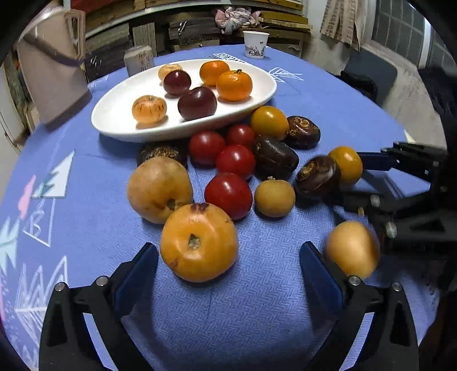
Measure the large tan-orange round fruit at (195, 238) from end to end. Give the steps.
Physical size ≈ 4.1 cm
Edges: (178, 209), (218, 275)
Size in the image = √((218 - 178)² + (275 - 209)²) = 77 px
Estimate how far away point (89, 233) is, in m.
0.12
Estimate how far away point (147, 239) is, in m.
0.12
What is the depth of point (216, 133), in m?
0.14
